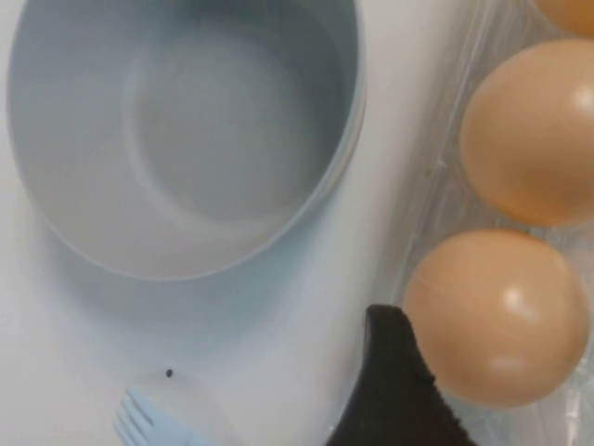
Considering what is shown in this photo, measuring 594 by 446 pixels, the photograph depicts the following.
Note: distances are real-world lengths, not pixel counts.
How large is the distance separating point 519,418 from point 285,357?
3.38 inches

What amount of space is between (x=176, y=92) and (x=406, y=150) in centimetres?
10.4

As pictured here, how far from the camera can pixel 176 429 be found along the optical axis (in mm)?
232

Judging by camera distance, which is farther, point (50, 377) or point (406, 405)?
point (50, 377)

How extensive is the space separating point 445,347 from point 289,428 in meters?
0.099

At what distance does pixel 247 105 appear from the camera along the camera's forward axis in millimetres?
230

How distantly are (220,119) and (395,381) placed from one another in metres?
0.174

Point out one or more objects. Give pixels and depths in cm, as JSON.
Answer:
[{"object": "grey bowl", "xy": [187, 130], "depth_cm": 24.1}, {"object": "egg", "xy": [497, 317], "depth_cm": 13.9}]

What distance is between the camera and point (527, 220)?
14.8cm

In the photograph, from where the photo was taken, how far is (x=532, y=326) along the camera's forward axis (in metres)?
0.137

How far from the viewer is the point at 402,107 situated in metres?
0.205

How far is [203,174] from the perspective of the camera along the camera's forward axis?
0.237m

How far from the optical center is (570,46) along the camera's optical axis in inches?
5.50

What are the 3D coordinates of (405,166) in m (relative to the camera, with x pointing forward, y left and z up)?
(0.204, -0.038, 0.022)

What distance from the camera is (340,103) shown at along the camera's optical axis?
0.212 m

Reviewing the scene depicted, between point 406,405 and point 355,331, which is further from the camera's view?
point 355,331

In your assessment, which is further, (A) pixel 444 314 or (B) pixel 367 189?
(B) pixel 367 189

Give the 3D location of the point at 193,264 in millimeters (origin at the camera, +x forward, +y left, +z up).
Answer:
(205, 38, -13)
